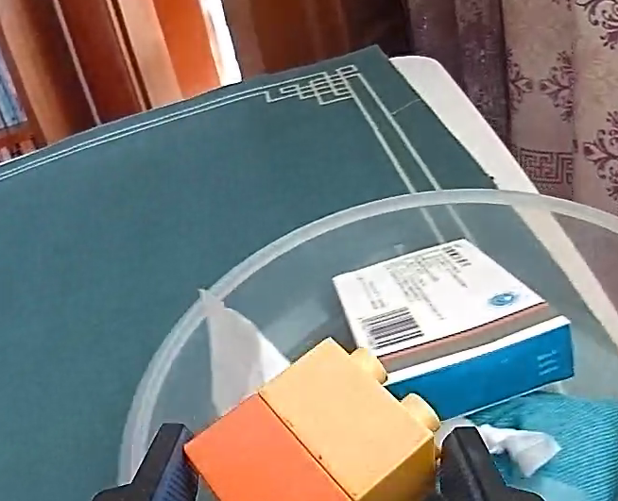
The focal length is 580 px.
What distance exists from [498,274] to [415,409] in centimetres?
11.0

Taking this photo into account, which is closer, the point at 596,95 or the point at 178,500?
the point at 178,500

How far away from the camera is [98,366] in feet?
0.890

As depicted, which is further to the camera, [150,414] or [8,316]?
[8,316]

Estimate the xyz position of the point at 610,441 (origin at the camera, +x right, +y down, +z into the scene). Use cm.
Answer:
(8.7, 5.4, 14.5)

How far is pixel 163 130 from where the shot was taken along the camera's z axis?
0.484 metres

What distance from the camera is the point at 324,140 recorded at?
1.324ft

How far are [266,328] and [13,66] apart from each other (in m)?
1.157

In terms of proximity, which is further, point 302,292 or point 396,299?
point 302,292

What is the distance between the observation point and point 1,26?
1.064 m

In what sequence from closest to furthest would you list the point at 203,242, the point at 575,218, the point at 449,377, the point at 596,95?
the point at 449,377 < the point at 575,218 < the point at 203,242 < the point at 596,95

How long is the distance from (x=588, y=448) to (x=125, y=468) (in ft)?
0.476

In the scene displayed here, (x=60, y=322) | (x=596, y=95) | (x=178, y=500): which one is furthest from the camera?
(x=596, y=95)

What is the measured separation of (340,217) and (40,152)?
0.391 meters

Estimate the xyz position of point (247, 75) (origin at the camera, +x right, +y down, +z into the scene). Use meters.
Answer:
(-0.067, -0.190, 0.609)

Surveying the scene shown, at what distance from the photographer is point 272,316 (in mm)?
248

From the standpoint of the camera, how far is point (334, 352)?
117 mm

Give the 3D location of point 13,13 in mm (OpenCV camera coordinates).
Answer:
(-655, -537, 1101)

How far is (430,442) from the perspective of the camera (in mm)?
101

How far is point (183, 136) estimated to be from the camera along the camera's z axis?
1.521ft

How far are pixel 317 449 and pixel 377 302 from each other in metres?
0.112

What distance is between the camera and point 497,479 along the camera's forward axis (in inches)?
3.59

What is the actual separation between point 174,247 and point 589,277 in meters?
0.228
